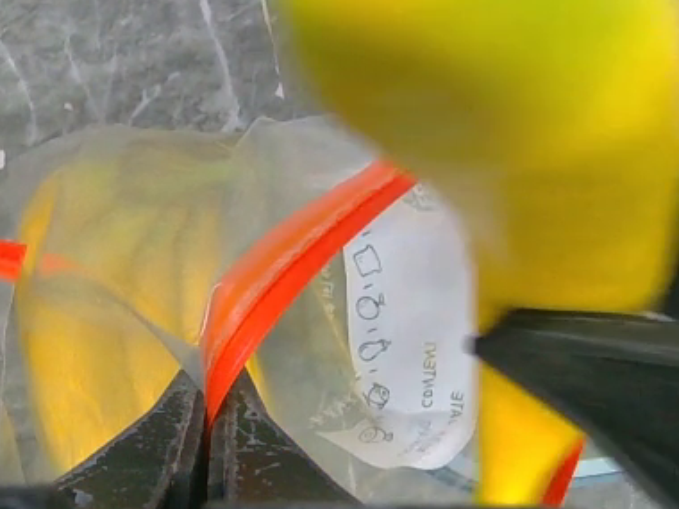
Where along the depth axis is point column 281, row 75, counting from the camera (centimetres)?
approx. 45.6 cm
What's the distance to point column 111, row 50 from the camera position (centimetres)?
approx. 42.1 cm
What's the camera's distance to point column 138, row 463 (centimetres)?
approx. 8.6 cm
